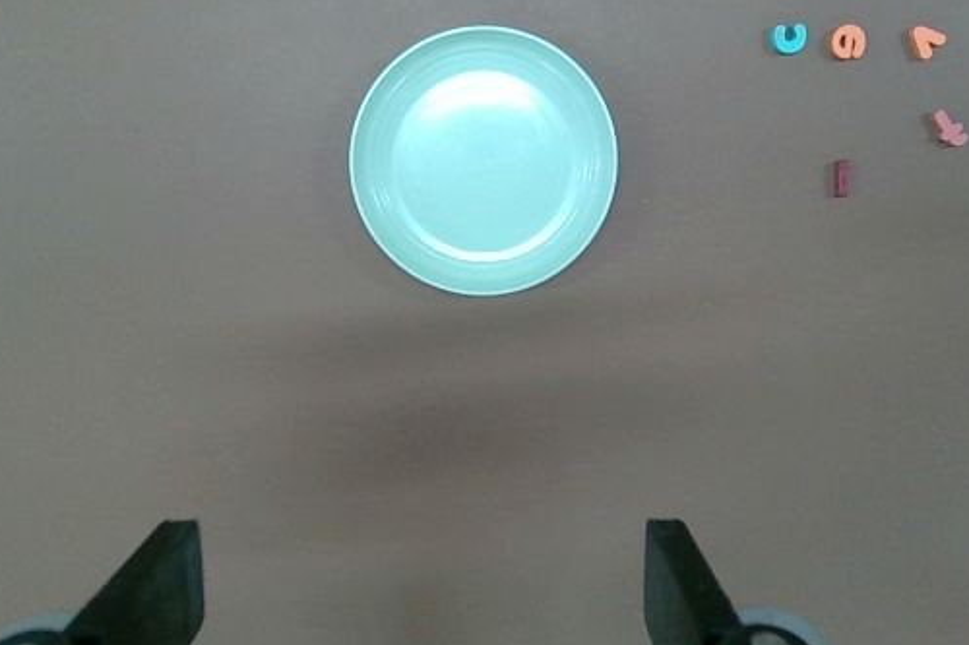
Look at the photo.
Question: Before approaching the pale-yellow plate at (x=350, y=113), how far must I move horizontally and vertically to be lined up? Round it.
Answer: I can't see the pale-yellow plate here.

Question: State the lateral offset of the green plate at (x=485, y=159) with respect to the gripper tips. Round it.
Answer: The left/right displacement of the green plate at (x=485, y=159) relative to the tool tip is 2 centimeters right.

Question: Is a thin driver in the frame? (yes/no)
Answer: no

